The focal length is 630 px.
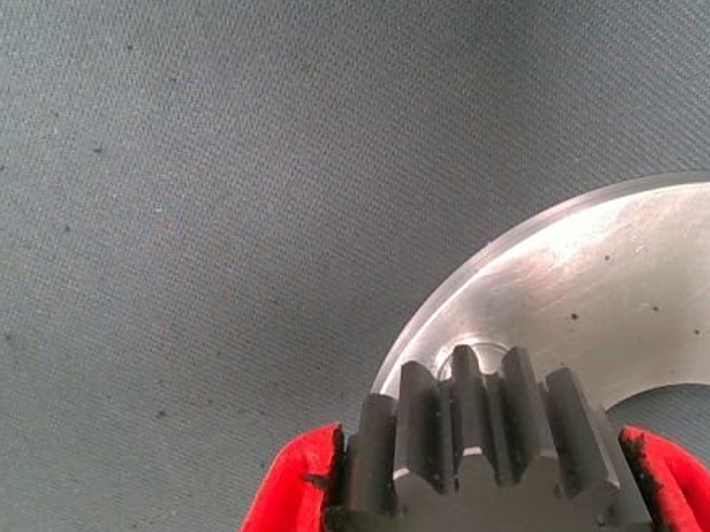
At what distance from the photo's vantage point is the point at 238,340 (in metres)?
0.135

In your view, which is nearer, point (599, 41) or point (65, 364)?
point (599, 41)

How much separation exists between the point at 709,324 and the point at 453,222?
6.0cm

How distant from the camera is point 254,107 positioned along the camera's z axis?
0.386ft

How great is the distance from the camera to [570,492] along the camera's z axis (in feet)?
0.234

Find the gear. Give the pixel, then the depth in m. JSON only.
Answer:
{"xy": [486, 521], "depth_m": 0.073}

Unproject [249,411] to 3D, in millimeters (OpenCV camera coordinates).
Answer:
(-23, 32, 142)

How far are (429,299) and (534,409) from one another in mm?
56

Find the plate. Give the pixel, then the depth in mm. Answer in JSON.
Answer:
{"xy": [668, 280], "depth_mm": 125}

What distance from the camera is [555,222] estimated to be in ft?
0.396

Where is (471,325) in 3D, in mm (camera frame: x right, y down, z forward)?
(24, 12, 129)

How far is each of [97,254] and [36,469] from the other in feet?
0.182

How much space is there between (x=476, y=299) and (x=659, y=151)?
47mm

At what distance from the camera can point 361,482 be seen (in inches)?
3.03

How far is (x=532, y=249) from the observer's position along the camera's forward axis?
0.122 metres

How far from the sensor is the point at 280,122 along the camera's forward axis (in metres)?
0.119

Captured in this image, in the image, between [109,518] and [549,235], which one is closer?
[549,235]

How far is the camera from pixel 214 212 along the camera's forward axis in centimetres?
12.5
